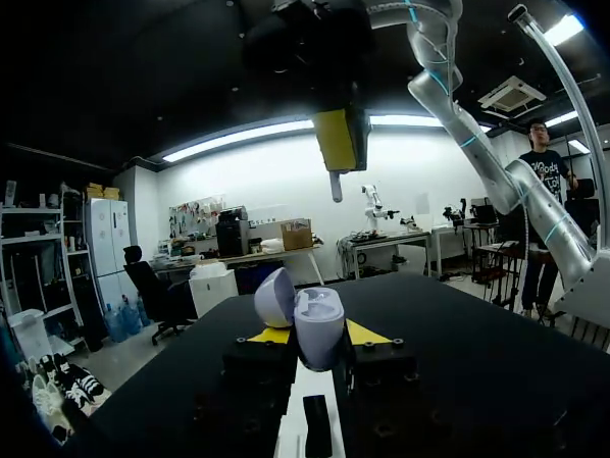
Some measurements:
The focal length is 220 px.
what is distance of the spot at pixel <488, 117> to the camera
Report lengths in metres.
~2.51 m.
what is distance of the spot at pixel <454, 261> to the camera
Report lengths in metres.
~2.91 m.
what is distance of the spot at pixel <237, 156> to the camera
Report lengths in metres.
~3.26 m.
